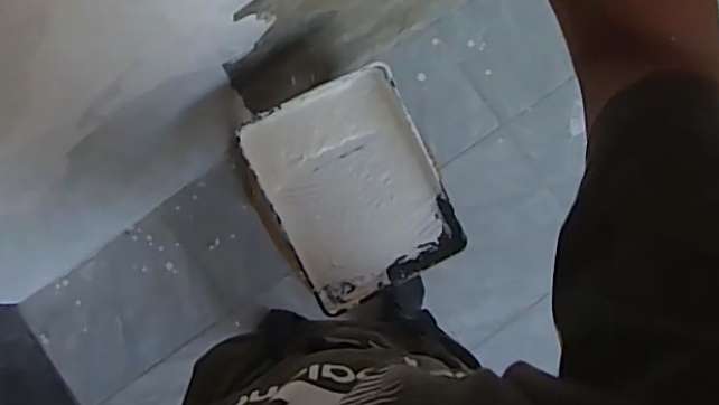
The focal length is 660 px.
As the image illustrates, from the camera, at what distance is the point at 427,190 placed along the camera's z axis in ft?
3.659

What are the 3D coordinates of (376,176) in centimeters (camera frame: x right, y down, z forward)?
(2.9, -4.4, 110.9)

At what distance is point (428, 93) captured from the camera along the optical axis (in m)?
1.597

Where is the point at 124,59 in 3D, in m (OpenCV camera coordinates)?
(-0.295, -0.180, 0.827)

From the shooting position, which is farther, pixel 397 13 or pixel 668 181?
pixel 397 13

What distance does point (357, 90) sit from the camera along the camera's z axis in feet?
3.617

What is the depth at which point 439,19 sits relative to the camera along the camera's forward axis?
1580 millimetres

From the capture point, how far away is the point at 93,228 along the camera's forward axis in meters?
1.467

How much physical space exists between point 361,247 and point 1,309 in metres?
0.918

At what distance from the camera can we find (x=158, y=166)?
1.247 meters

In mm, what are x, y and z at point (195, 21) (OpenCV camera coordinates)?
(-211, -232, 845)

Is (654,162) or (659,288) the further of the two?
(654,162)

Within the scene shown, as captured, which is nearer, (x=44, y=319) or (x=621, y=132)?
(x=621, y=132)

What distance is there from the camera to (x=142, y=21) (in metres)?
0.757

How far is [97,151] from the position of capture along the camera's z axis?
3.330 feet

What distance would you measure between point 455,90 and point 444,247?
601mm

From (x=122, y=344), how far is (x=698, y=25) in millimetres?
1383

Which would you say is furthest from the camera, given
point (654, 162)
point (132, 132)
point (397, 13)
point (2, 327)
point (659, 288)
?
point (2, 327)

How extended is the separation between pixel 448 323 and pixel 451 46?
0.676 m

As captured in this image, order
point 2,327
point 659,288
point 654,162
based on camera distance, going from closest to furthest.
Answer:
1. point 659,288
2. point 654,162
3. point 2,327

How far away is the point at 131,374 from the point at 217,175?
1.589ft

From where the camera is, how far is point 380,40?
1486mm

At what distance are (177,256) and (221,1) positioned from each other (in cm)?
82.0
